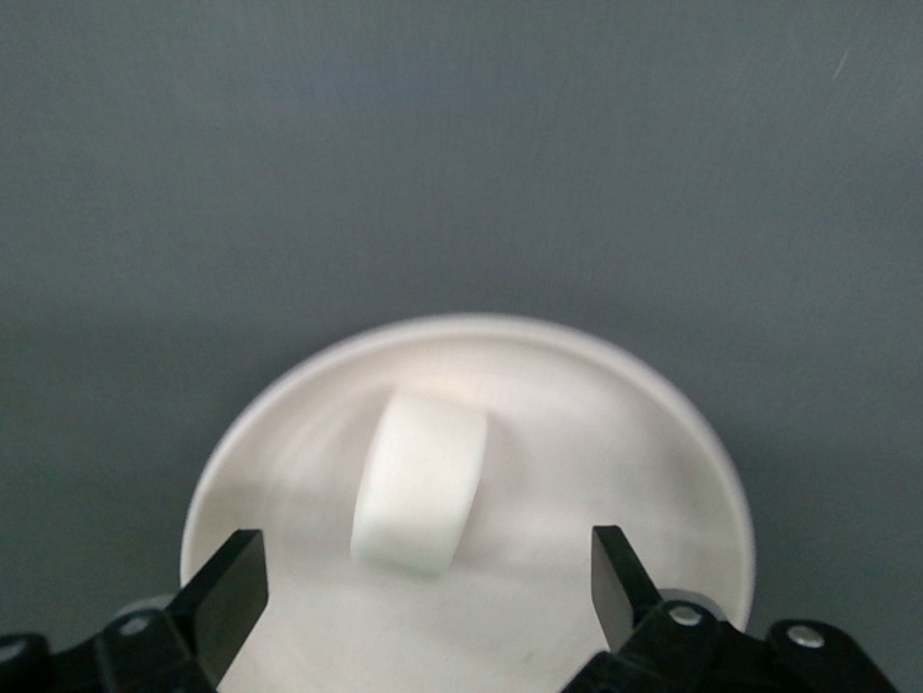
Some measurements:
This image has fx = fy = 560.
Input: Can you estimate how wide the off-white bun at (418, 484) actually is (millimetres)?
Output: 39 mm
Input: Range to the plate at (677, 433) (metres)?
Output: 0.191 m
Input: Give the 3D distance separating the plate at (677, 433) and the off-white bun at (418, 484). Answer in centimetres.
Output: 8.9 cm
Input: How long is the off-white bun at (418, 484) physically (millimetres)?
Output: 61 mm
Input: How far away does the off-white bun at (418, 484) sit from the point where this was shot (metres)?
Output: 0.185 m
